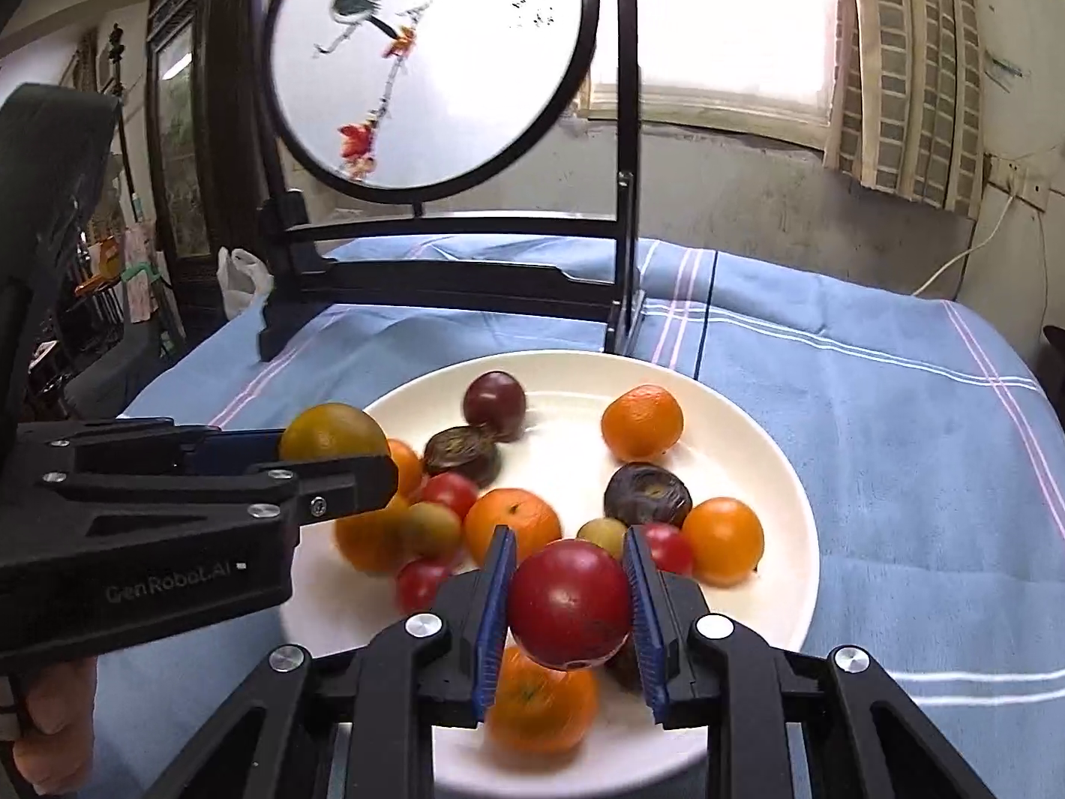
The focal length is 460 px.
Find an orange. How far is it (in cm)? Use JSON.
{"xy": [644, 421], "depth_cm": 23.9}
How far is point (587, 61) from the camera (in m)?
0.236
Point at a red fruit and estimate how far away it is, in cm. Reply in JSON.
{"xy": [569, 597], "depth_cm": 9.9}
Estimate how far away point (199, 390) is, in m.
0.338
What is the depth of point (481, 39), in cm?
23.6
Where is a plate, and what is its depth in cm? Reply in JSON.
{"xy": [336, 607], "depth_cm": 18.3}
